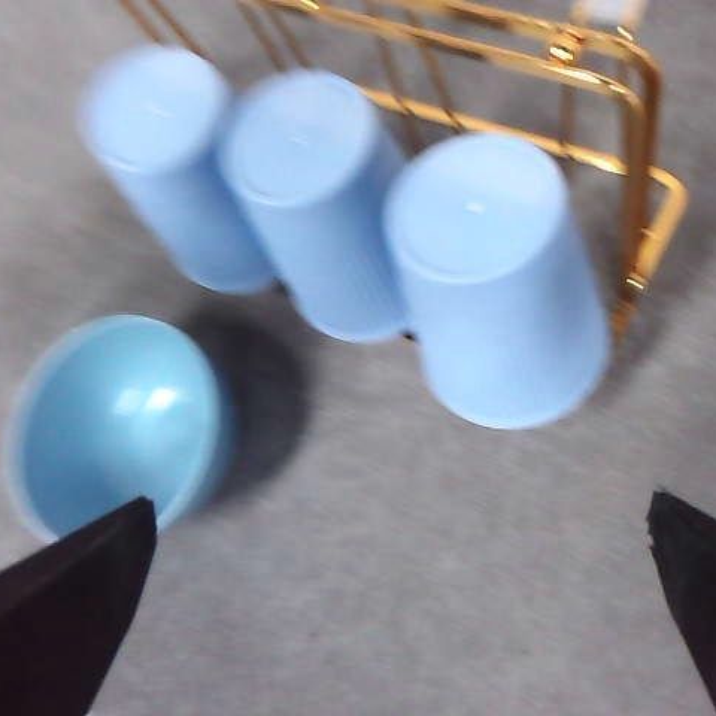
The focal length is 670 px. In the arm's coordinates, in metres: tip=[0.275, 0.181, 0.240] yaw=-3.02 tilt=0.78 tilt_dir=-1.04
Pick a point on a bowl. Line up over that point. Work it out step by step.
Bowl: at (115, 424)
Spot straight below the gripper: (568, 563)
Error right in the image ≈ -0.245 m
Error up in the image ≈ 0.074 m
Image right, in the arm's axes = (cos(yaw), sin(yaw)) = (cos(-3.02), sin(-3.02)) = (-0.993, -0.121)
Image up, in the arm's axes = (-sin(yaw), cos(yaw)) = (0.121, -0.993)
Move = error right × image right + error up × image up = -0.245 × (-0.993, -0.121) + 0.074 × (0.121, -0.993) = (0.252, -0.044) m
Target = tip + move = (0.275, 0.181) + (0.252, -0.044) = (0.527, 0.137) m
Length of the move = √(0.252² + (-0.044)²) = 0.256 m
Lined up before moving (within 0.02 m)? 0.256 ≥ 0.02, so no
